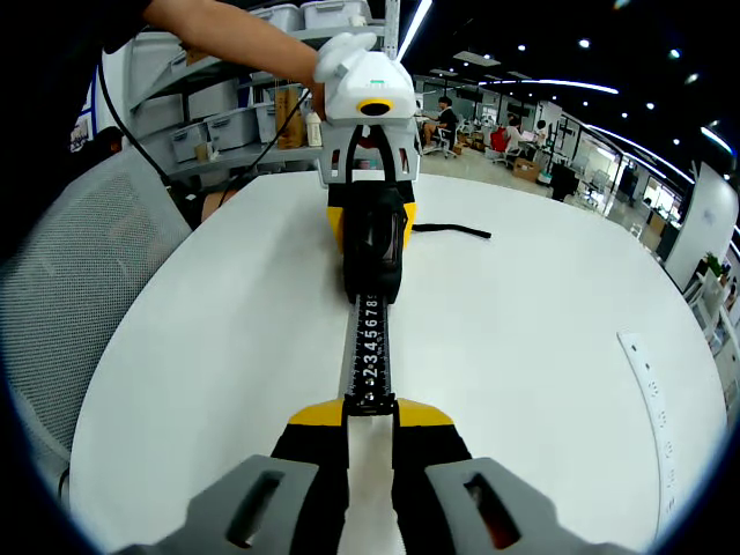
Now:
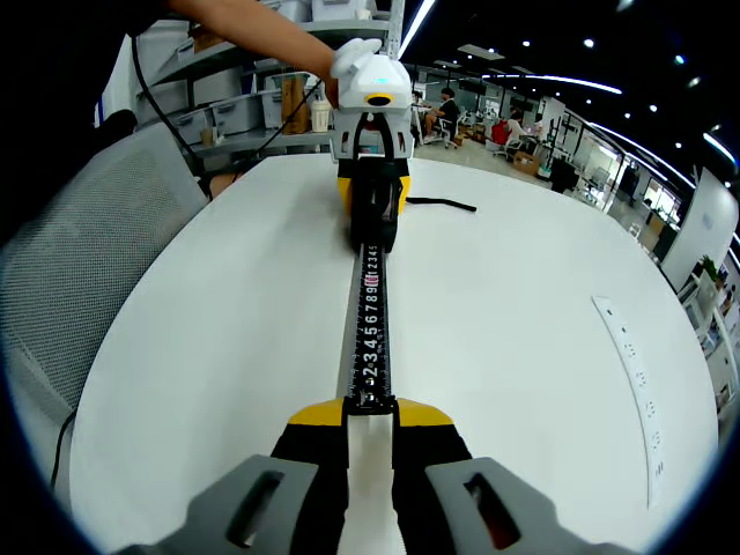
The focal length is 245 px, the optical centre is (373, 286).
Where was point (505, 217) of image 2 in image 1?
[521, 240]
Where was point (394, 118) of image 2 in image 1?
[395, 131]
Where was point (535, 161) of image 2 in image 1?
[536, 167]
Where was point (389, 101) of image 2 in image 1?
[387, 109]
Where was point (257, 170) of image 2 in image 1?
[245, 192]
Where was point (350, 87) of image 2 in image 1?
[338, 92]
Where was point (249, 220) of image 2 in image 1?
[231, 254]
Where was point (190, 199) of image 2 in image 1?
[172, 228]
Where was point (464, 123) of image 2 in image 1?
[462, 131]
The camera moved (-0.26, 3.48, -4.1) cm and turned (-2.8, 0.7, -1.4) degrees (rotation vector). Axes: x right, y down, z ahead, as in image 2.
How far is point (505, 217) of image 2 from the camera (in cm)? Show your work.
In image 1: (521, 240)
Lens distortion: too large to triangulate
Depth by eye ~ 34.2 cm
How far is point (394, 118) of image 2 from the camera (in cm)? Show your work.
In image 1: (395, 131)
Lens distortion: too large to triangulate
Depth by eye ~ 22.8 cm
